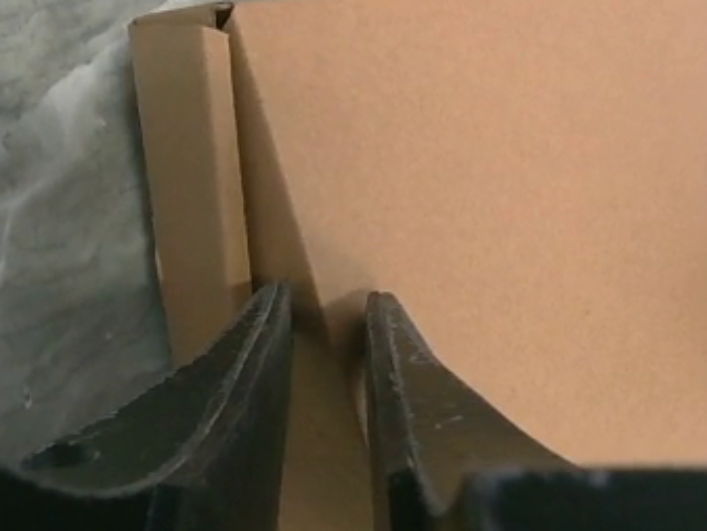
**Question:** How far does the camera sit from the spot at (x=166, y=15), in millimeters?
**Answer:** 162 mm.

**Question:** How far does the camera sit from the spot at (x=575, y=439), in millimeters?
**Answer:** 207 mm.

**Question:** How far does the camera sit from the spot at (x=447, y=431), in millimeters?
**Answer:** 85 mm.

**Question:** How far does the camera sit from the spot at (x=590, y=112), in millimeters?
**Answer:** 213 mm.

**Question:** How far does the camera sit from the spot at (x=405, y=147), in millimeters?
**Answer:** 169 mm.

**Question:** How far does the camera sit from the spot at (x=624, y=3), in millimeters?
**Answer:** 225 mm.

